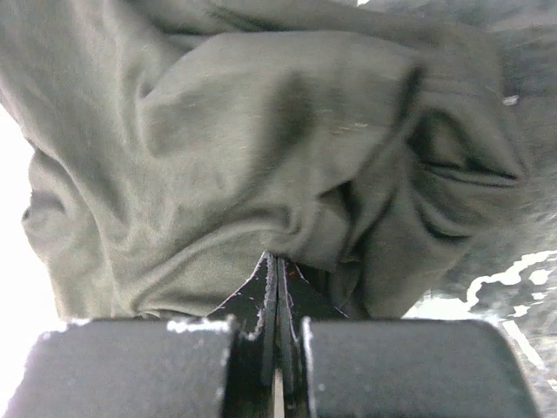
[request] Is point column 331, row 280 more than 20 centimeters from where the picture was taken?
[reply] no
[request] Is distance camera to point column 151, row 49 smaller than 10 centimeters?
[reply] no
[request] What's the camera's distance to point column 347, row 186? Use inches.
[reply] 4.5
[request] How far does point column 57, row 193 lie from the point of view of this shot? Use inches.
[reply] 8.3
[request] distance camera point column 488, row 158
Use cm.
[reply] 9.7
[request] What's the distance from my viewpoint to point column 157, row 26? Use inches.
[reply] 5.4
